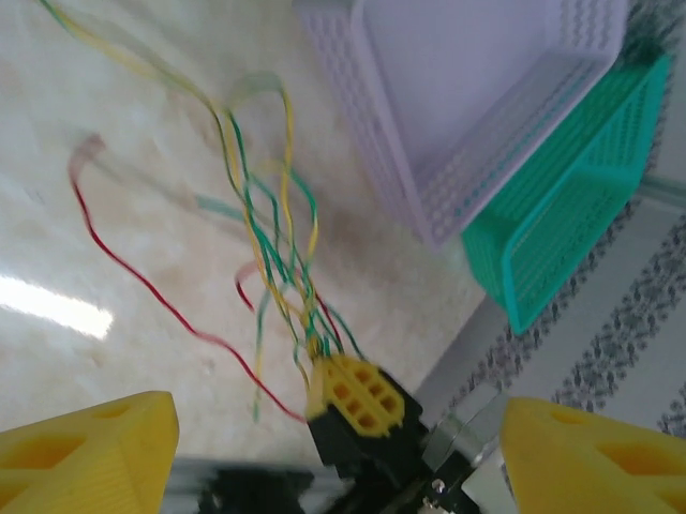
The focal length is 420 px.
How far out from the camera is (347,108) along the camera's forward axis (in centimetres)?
34.0

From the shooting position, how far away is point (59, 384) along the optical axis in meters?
0.311

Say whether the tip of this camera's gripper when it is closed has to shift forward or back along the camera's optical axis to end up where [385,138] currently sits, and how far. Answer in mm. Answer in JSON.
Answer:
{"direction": "forward", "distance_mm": 207}

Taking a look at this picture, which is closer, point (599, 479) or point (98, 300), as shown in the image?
point (599, 479)

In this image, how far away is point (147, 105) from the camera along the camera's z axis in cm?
26.5

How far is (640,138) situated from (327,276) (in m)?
0.540

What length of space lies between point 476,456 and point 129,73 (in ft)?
0.918

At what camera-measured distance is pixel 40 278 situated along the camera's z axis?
270 mm

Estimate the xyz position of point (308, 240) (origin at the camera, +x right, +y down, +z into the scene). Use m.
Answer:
(-0.027, -0.020, 0.412)

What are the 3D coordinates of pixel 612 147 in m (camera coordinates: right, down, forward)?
(0.443, -0.182, 0.668)

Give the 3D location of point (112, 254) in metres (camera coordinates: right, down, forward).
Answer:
(-0.157, -0.004, 0.293)

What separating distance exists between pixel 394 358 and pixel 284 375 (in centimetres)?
22.0

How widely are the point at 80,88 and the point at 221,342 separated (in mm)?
240

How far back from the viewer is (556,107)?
46.6cm

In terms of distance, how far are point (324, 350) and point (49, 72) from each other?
0.225 m

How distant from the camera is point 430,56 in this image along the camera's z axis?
401 millimetres

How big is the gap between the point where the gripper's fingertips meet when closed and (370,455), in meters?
0.155

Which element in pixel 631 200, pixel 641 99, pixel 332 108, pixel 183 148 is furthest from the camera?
pixel 631 200

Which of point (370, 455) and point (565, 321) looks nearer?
point (370, 455)

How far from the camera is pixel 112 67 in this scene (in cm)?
24.3

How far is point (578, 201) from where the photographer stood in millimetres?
711

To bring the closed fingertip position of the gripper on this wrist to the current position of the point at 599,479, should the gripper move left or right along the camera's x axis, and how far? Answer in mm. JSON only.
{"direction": "right", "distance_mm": 38}

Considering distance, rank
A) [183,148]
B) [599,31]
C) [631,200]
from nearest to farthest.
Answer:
[183,148] → [599,31] → [631,200]

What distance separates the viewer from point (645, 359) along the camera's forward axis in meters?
0.677

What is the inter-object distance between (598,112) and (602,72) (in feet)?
0.163

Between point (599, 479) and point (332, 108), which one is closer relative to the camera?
point (599, 479)

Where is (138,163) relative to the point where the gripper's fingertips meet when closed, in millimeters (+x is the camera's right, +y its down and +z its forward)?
(-131, -99, 184)
